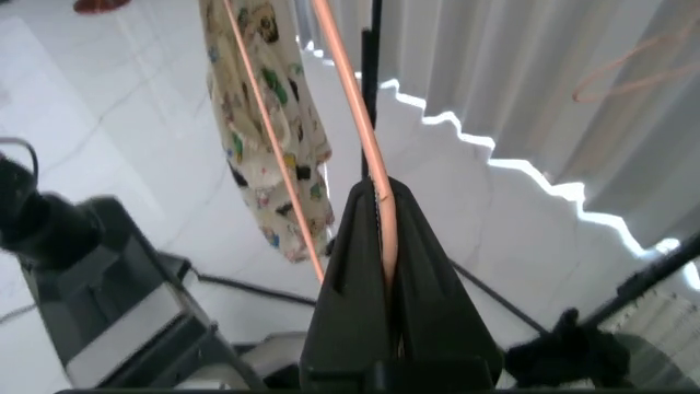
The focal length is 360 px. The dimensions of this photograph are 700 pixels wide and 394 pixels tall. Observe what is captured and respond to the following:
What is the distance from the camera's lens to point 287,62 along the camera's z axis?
48.1 centimetres

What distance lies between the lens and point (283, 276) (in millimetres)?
1222

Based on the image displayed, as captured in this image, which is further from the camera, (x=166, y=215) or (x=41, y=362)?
(x=166, y=215)

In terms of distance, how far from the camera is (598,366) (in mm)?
588

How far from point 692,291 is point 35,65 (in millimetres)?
3261

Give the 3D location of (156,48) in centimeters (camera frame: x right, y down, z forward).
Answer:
(-111.7, -86.0, 204.2)

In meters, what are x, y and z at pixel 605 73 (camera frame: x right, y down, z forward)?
(0.756, -0.358, 1.023)

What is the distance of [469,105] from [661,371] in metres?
1.061

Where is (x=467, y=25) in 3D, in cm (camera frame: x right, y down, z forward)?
(43.5, -61.9, 127.6)

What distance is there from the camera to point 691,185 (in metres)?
1.017

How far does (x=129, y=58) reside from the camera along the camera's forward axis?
1.998m

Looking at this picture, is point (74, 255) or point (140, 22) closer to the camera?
point (74, 255)

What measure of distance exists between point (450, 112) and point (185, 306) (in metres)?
1.455

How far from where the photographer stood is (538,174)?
1.425 m

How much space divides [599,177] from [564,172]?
11.8 cm

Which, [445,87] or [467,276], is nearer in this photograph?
[467,276]

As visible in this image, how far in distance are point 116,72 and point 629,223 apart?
98.97 inches

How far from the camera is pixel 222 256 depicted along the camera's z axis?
1.266 metres

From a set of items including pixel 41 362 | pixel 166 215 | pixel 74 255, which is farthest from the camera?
pixel 166 215

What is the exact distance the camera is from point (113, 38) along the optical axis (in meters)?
2.130

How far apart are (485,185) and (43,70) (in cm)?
246.5

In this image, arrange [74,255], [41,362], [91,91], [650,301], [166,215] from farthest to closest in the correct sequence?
[91,91] → [166,215] → [41,362] → [650,301] → [74,255]

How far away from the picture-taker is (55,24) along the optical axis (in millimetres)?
2273
